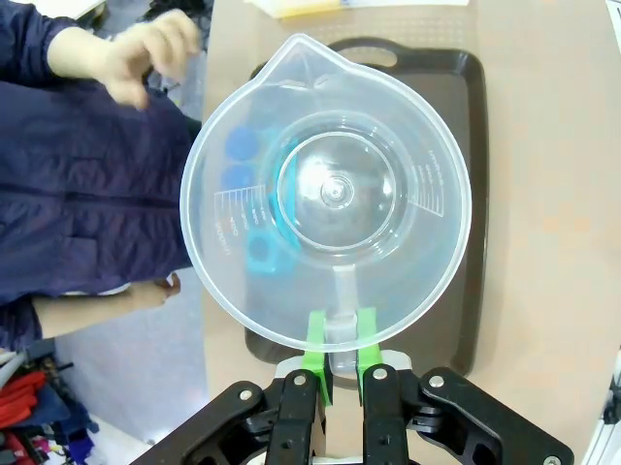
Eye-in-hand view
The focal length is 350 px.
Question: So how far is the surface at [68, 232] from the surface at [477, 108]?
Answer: The real-world distance between the surface at [68, 232] and the surface at [477, 108] is approximately 20.6 in.

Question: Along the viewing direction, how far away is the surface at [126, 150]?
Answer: The surface at [126, 150] appears at a camera distance of 17.4 in.

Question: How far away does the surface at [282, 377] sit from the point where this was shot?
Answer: From the viewpoint of this photo, the surface at [282, 377] is 4.4 in away.

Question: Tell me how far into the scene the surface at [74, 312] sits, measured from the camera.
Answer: Judging by eye, the surface at [74, 312] is 19.5 in from the camera.

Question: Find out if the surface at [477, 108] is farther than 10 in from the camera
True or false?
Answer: true

